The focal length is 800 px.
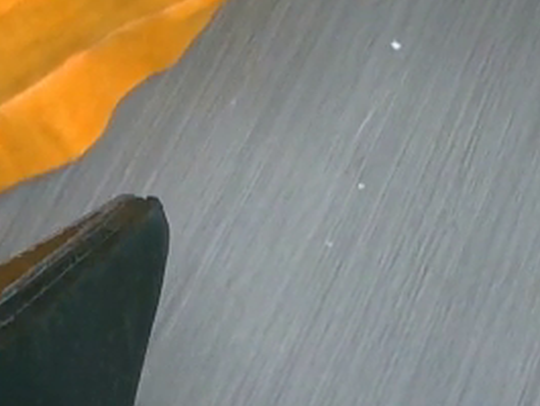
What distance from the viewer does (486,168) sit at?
0.434 metres

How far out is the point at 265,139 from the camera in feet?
1.329

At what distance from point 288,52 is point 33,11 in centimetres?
15.3

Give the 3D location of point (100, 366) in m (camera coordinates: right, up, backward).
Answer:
(-0.024, -0.023, -0.123)

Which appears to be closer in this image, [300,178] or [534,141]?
[300,178]

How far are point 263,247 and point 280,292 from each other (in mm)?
23

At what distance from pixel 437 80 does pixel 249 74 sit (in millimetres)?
105

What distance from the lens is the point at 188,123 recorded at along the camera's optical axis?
0.396m

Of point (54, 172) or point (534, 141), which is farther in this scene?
point (534, 141)

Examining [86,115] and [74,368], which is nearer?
[74,368]

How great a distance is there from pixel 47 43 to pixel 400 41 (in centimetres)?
19.6

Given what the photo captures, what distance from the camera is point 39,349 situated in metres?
0.103

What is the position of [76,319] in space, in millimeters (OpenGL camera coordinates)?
(-25, -15, -114)

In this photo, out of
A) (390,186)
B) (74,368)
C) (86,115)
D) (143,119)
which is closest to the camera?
(74,368)

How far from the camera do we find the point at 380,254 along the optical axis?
0.414 metres

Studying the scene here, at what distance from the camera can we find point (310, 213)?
40.7 cm

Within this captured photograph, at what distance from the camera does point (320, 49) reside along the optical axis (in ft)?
1.368

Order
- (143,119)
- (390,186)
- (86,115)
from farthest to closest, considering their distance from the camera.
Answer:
(390,186) → (143,119) → (86,115)

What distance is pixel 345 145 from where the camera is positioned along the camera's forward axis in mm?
415

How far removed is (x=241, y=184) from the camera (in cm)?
40.0

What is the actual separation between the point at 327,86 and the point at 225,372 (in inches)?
5.88

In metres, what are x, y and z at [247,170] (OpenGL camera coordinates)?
(-0.010, 0.017, -0.401)

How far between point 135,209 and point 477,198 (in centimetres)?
32.1
